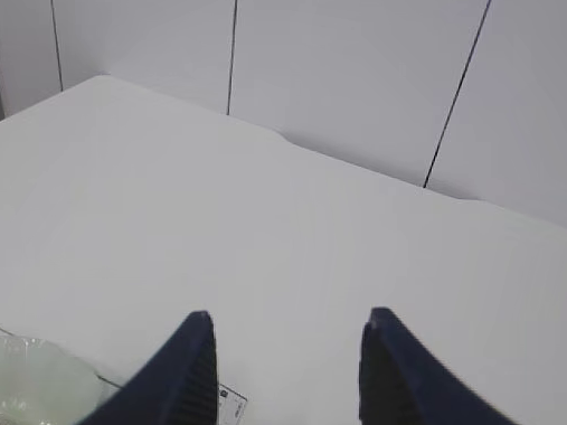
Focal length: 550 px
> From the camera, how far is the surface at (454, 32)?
approximately 0.810 metres
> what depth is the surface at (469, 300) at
approximately 0.740 metres
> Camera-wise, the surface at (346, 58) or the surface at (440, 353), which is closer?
the surface at (440, 353)
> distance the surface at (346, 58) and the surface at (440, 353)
approximately 0.498 metres
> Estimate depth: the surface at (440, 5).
approximately 0.800 metres
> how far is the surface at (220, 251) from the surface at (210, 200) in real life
approximately 0.119 metres
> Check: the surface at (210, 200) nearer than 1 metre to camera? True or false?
true
